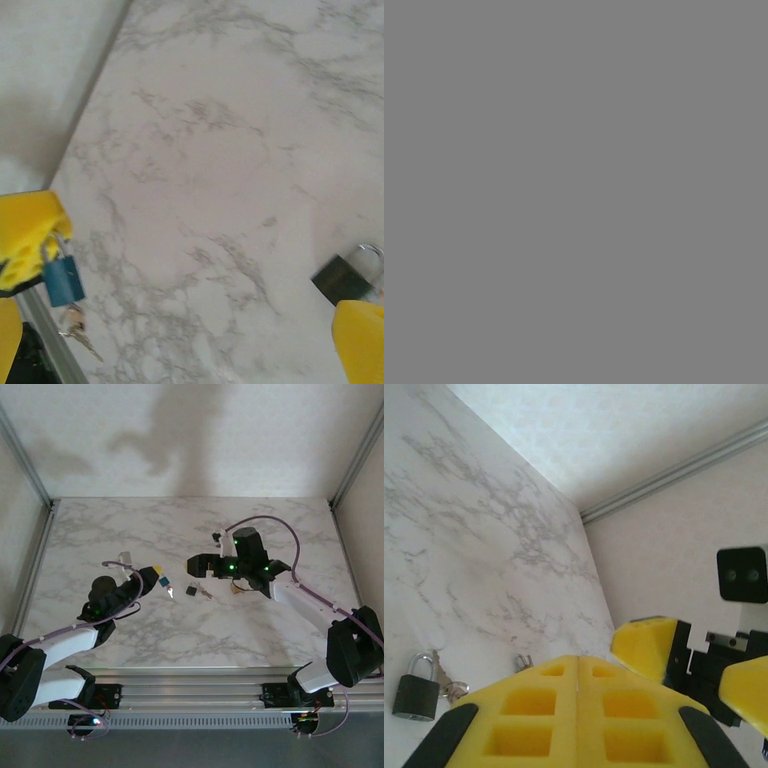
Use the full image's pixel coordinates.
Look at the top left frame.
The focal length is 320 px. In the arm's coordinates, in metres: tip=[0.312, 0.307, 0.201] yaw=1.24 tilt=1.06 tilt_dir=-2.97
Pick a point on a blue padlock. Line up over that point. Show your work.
Blue padlock: pixel (63, 276)
Going straight down, the gripper lands at: (352, 331)
Offset right in the picture ≈ -0.088 m
Offset up in the picture ≈ 0.024 m
Picture right, in the arm's axes = (cos(yaw), sin(yaw)) = (cos(1.24), sin(1.24)) = (0.325, 0.946)
Picture up, in the arm's axes = (-sin(yaw), cos(yaw)) = (-0.946, 0.325)
Move = offset right × picture right + offset up × picture up = -0.088 × (0.325, 0.946) + 0.024 × (-0.946, 0.325) = (-0.051, -0.075) m
Target = tip + move = (0.312, 0.307) + (-0.051, -0.075) = (0.261, 0.232) m
Length of the move = √((-0.051)² + (-0.075)²) = 0.091 m
Lined up before moving (within 0.02 m)? 0.091 ≥ 0.02, so no
